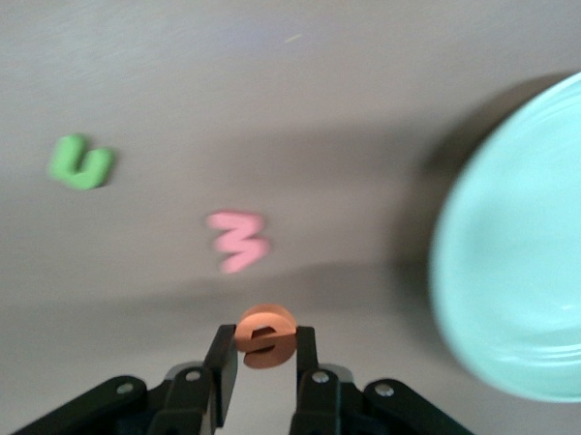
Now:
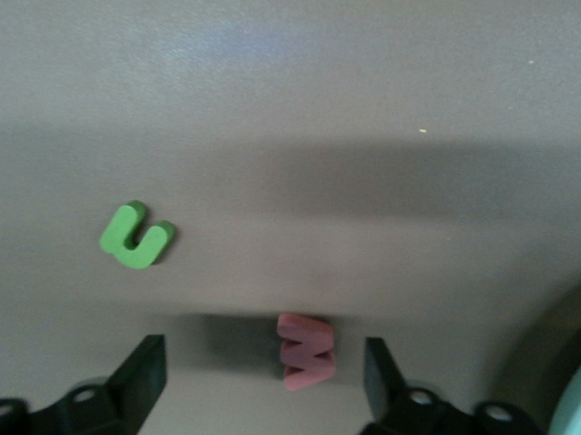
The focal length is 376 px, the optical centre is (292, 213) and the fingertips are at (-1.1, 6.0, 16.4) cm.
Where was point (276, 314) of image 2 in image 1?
[207, 213]
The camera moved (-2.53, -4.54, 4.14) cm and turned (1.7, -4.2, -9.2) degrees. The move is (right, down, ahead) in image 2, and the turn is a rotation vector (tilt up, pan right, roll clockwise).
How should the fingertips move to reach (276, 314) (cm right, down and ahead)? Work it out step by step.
Match in image 1: (207, 213)
Lens distortion: small
With the camera's turn undone = (207, 213) rotated by (-1.7, 4.2, 9.2) degrees = (236, 213)
Shift in y = 213 - 314 = -101 px
Pixels from centre = 213 - 213 = 0 px
Depth = (focal length * move down - pixels from centre * move ahead) / shift = (376 * (-4.54) - 0 * 4.14) / (-101) = (-1707.04 - 0) / (-101) = -1707.04 / (-101) = 16.9 cm
Right of the camera = (x - centre x) * depth / focal length = (276 - 292) * 16.9 / 376 = -0.7 cm
Down from the camera = (y - centre y) * depth / focal length = (314 - 213) * 16.9 / 376 = 4.5 cm
Offset = (right, down, depth) - fingertips = (-0.7, 4.5, 16.9) - (-1.1, 6.0, 16.4) = (0.4, -1.5, 0.5) cm
Between the fingers? maybe
